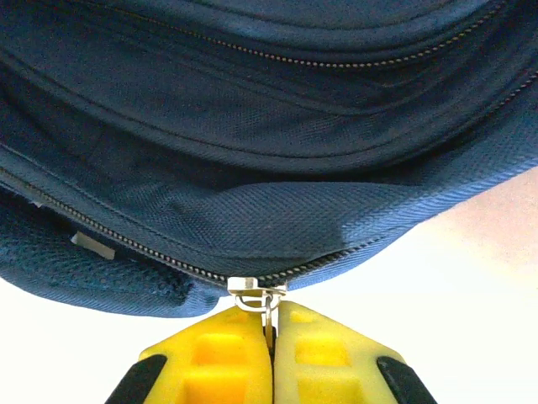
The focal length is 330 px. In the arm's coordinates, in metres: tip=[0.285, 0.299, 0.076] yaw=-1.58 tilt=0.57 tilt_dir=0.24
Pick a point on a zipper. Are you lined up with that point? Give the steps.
Zipper: at (426, 52)
Where the gripper would land: (292, 284)
Offset right in the picture ~ 0.048 m
Offset up in the picture ~ 0.082 m
Picture right, in the arm's axes = (cos(yaw), sin(yaw)) = (cos(-1.58), sin(-1.58)) = (-0.009, -1.000)
Picture up, in the arm's axes = (-sin(yaw), cos(yaw)) = (1.000, -0.009)
Move = offset right * picture right + offset up * picture up = 0.048 * (-0.009, -1.000) + 0.082 * (1.000, -0.009) = (0.082, -0.049) m
Goal = tip + move = (0.285, 0.299) + (0.082, -0.049) = (0.367, 0.250) m
Distance to move = sqrt(0.082**2 + (-0.049)**2) = 0.096 m
Lined up (within 0.02 m)? 0.096 >= 0.02, so no
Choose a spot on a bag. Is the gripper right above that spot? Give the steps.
Bag: at (212, 140)
Where the gripper would land: (292, 284)
Offset right in the picture ~ -0.023 m
Offset up in the picture ~ 0.056 m
Picture right, in the arm's axes = (cos(yaw), sin(yaw)) = (cos(-1.58), sin(-1.58)) = (-0.009, -1.000)
Picture up, in the arm's axes = (-sin(yaw), cos(yaw)) = (1.000, -0.009)
Move = offset right * picture right + offset up * picture up = -0.023 * (-0.009, -1.000) + 0.056 * (1.000, -0.009) = (0.056, 0.022) m
Goal = tip + move = (0.285, 0.299) + (0.056, 0.022) = (0.341, 0.321) m
Distance to move = sqrt(0.056**2 + 0.022**2) = 0.060 m
Lined up (within 0.02 m)? 0.060 >= 0.02, so no
